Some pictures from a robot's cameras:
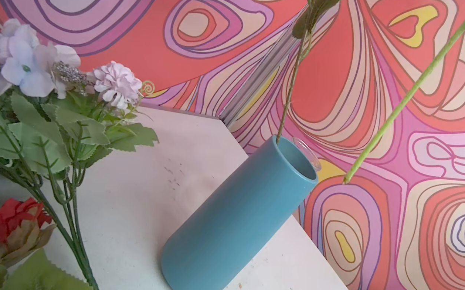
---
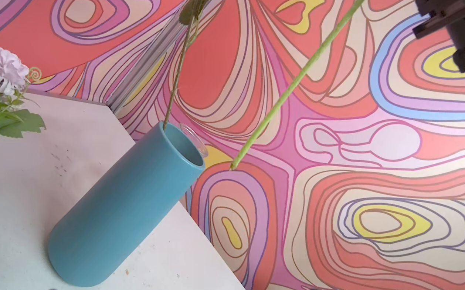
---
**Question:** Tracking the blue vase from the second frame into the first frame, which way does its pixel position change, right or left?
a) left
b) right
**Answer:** b

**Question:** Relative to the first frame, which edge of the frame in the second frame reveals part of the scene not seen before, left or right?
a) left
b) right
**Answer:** b

